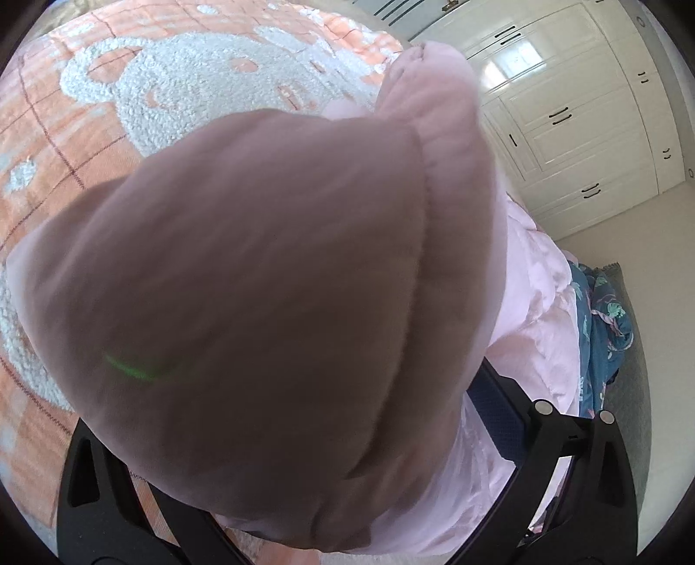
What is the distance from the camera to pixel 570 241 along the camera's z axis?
2056 millimetres

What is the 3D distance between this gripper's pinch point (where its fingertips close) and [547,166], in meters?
2.647

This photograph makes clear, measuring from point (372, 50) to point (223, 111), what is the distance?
308 millimetres

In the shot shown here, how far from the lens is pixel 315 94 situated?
198mm

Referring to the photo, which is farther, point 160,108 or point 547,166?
point 547,166

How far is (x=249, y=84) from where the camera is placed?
148 mm

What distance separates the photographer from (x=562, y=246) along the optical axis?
2119mm

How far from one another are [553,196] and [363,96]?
2619 mm

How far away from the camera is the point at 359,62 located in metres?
0.290

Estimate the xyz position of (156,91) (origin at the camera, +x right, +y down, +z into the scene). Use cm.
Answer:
(-11.3, -11.0, 9.8)

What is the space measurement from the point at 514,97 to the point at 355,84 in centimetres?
223.3

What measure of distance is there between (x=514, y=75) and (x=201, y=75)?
7.932 feet

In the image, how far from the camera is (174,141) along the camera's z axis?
105 mm

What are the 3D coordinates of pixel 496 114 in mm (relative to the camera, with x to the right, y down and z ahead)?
(1257, -1367, 1694)

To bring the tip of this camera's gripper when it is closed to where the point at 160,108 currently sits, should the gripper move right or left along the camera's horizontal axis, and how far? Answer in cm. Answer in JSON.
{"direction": "left", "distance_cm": 10.5}

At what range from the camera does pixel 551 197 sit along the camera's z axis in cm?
193.0

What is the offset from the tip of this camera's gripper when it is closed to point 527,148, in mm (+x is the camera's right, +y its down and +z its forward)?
(1586, -1161, 1629)

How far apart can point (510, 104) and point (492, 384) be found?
8.094 ft

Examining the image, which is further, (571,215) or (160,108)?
(571,215)

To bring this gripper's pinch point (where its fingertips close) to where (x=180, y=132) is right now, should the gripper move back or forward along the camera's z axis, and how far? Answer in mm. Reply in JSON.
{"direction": "back", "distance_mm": 22}

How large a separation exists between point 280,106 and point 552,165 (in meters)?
2.616

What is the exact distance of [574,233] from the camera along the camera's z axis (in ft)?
6.620

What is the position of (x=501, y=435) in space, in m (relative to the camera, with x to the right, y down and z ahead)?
(0.050, 0.051, 0.065)

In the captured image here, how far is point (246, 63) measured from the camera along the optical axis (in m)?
0.151
